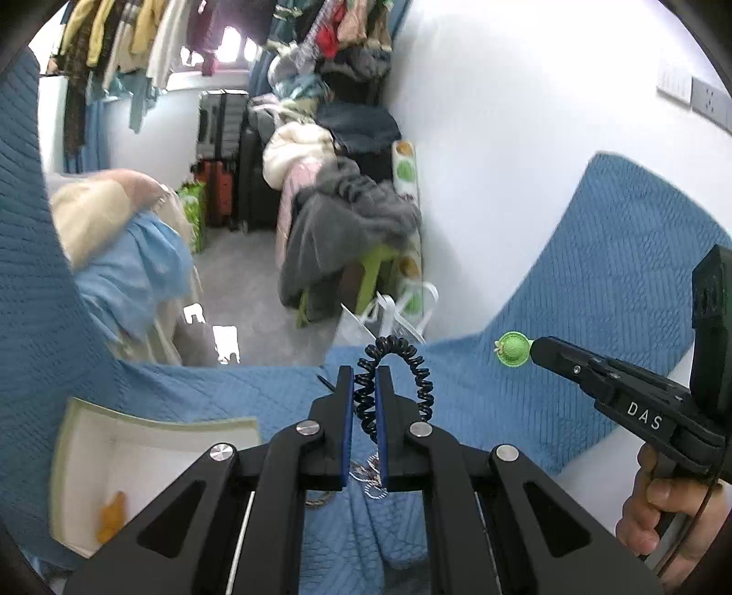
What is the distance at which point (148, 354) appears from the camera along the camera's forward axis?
51.1 centimetres

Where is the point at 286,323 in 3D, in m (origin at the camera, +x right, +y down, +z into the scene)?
(-0.300, 0.086, 1.074)

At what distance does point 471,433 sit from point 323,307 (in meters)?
0.76

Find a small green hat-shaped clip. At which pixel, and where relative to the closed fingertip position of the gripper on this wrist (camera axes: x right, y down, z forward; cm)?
(514,349), offset (10.4, -0.2, 4.1)

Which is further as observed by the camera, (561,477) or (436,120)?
(436,120)

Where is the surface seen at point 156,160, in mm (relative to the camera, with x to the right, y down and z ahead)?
(-1527, -1045, 1469)

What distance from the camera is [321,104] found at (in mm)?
1154

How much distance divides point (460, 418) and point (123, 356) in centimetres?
61.9

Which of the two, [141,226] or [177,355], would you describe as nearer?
[141,226]

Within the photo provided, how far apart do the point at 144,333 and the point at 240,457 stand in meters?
0.57

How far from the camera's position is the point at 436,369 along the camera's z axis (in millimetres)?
503

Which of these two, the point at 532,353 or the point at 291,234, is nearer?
the point at 532,353

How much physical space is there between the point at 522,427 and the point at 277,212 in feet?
4.96

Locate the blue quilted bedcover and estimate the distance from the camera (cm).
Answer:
[572, 284], 40.2 cm

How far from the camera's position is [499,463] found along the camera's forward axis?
0.06m

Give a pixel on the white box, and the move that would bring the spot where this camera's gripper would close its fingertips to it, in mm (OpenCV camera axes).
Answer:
(151,440), offset (-254, 131, 106)

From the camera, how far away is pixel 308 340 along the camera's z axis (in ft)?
3.39

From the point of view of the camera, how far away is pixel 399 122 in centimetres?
112.1

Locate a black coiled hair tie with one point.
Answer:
[398,380]

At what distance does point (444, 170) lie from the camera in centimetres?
85.9

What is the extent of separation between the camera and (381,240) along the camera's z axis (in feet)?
2.44
